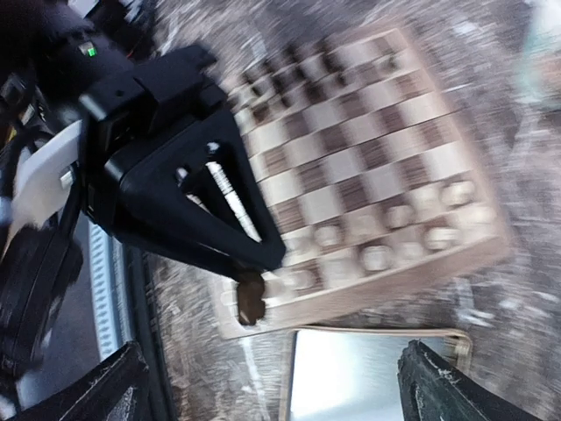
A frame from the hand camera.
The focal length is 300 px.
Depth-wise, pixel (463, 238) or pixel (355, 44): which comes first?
Pixel (463, 238).
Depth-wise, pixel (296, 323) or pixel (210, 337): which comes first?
Pixel (296, 323).
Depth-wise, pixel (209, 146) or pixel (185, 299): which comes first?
Pixel (209, 146).
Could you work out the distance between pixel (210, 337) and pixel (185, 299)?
Roughly 5.3 cm.
